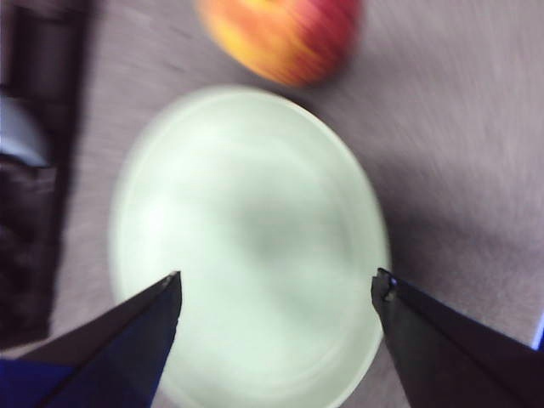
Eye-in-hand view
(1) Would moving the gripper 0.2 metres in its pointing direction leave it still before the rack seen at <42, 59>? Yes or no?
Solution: yes
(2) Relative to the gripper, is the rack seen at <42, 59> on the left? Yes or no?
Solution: yes
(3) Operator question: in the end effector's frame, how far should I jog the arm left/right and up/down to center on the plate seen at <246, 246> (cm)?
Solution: 2.0 centimetres left / 4.0 centimetres down
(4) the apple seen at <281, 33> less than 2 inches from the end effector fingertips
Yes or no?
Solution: no
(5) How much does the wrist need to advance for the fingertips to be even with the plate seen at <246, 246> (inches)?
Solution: 4.2 inches
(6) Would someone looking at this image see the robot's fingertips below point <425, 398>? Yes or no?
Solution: no
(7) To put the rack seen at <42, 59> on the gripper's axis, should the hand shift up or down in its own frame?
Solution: up
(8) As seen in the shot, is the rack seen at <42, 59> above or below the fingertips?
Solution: above
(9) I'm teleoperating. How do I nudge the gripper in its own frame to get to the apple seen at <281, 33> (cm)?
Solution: 0.2 centimetres right / 8.2 centimetres up / 6.8 centimetres forward
